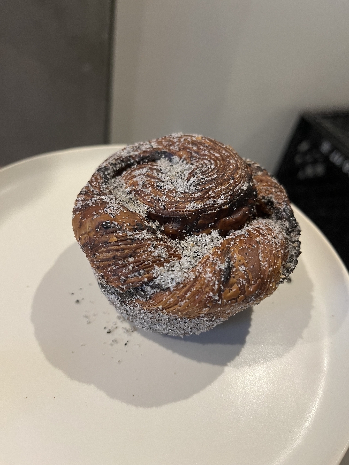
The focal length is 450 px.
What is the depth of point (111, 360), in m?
0.20
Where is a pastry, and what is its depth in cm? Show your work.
Pixel: (184, 232)
Opposite edges: (74, 216), (297, 251)
Size in pixels = sqrt((297 - 74)^2 + (251 - 216)^2) = 226 px
Physical size ≈ 9.5 cm
Depth = focal length * physical size / size in pixels = 450 * 9.5 / 226 = 18.9 cm
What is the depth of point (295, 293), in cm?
23.6
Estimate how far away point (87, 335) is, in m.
0.21
